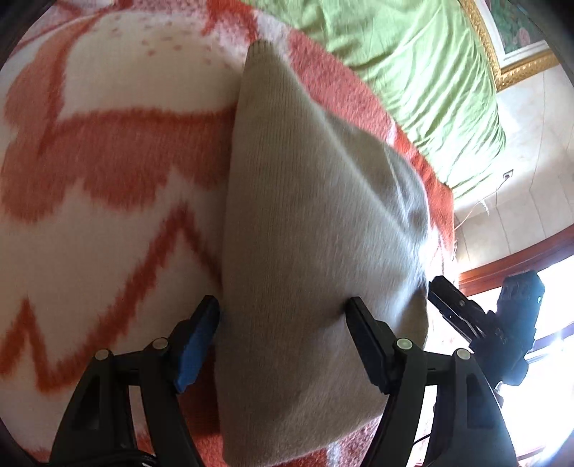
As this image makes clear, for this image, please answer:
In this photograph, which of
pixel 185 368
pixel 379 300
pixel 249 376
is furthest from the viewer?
pixel 379 300

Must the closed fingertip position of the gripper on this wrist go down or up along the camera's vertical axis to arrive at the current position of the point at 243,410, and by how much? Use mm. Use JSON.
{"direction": "down", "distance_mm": 53}

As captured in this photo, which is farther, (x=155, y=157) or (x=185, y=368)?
(x=155, y=157)

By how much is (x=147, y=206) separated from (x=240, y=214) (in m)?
0.061

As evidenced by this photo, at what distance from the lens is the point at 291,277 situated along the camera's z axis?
0.333 feet

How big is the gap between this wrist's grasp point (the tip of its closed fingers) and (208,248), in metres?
0.054

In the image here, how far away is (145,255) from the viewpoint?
11.0 cm

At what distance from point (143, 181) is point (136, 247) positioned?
40mm

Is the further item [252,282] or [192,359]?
[252,282]

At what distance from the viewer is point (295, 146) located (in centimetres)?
10.9

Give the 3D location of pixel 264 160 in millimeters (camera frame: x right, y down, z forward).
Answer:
(-9, -41, 107)

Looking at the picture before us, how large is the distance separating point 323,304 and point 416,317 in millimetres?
114

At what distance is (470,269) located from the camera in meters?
1.596

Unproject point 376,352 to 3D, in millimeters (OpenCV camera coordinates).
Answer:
(37, 45, 74)

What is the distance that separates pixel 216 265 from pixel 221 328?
4.3cm

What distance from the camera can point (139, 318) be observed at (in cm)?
10.2

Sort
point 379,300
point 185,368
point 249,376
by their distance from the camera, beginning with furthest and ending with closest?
point 379,300 > point 249,376 > point 185,368

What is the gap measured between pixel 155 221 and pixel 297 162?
88 mm

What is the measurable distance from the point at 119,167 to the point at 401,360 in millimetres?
175

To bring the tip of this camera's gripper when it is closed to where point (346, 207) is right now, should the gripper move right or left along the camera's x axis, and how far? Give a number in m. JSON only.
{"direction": "right", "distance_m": 0.035}

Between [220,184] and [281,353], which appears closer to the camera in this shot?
[281,353]

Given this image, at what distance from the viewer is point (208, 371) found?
0.363 ft

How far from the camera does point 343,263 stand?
11.3 cm

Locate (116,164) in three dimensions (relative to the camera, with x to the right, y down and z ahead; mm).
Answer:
(-104, -47, 103)

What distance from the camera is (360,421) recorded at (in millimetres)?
107

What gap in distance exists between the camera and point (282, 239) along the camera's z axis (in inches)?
4.04

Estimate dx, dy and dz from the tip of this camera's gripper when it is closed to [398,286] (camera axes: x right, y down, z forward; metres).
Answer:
(0.084, -0.002, 0.012)
